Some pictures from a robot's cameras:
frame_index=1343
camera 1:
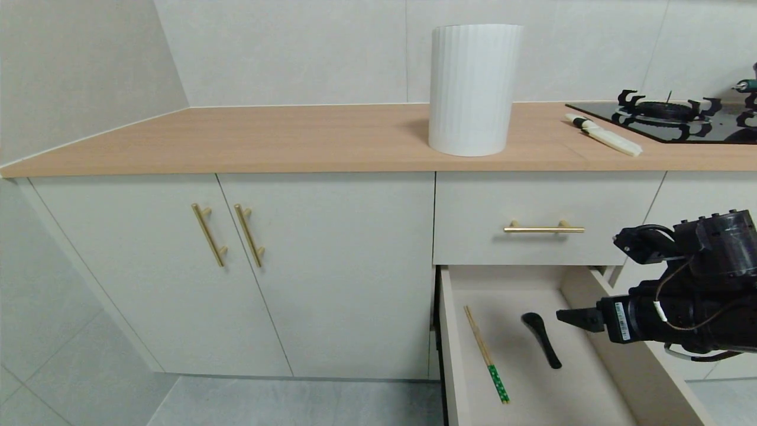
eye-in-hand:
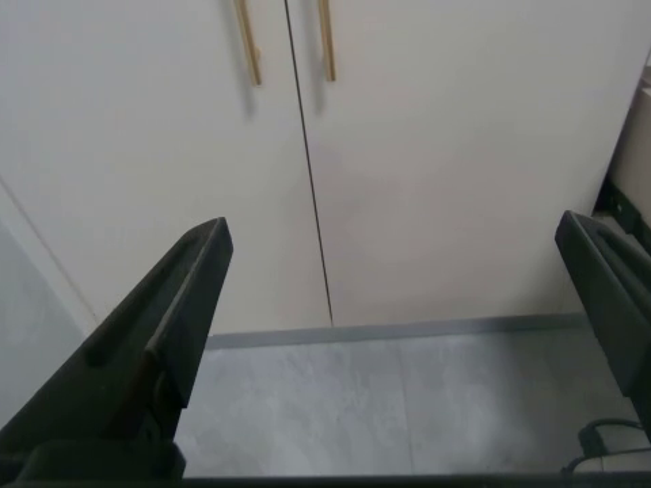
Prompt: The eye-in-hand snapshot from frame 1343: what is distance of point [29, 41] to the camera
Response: 47.8 centimetres

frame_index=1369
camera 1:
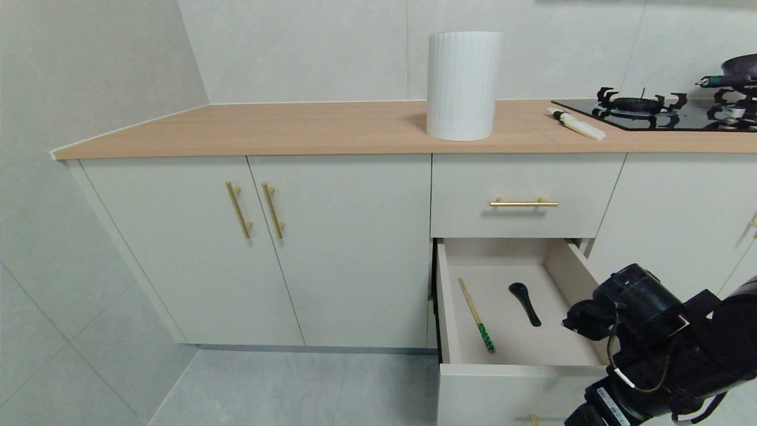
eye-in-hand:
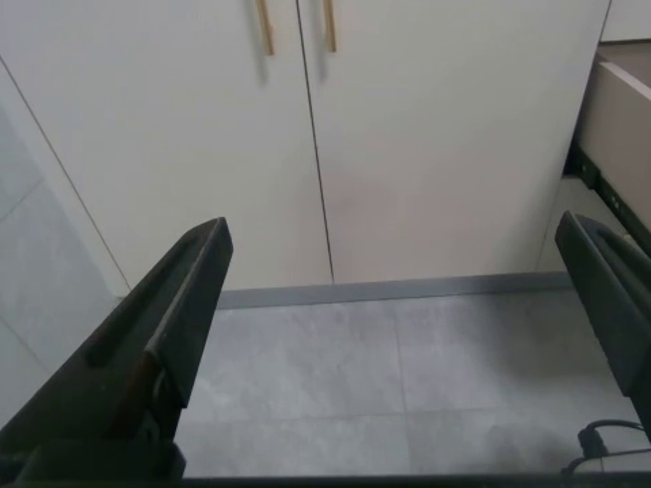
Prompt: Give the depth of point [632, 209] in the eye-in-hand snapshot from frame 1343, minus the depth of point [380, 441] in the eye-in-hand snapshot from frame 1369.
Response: -19.7 centimetres

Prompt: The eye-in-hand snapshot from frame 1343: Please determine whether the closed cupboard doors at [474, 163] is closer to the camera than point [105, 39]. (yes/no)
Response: no

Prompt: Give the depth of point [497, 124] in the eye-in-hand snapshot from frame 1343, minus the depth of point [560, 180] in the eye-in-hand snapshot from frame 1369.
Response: -19.1 centimetres

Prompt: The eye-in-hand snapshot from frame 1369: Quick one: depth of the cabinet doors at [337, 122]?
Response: 66.6 centimetres

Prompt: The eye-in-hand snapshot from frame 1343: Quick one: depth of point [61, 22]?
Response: 46.6 centimetres

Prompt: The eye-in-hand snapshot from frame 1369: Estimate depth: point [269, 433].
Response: 78.3 centimetres

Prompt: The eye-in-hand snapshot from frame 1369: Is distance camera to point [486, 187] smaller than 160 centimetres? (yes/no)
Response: yes

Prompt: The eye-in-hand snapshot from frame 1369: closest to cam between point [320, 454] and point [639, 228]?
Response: point [639, 228]

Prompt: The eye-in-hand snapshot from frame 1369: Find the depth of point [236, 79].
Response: 62.6 centimetres

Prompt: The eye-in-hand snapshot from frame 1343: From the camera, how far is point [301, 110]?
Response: 53.0 centimetres

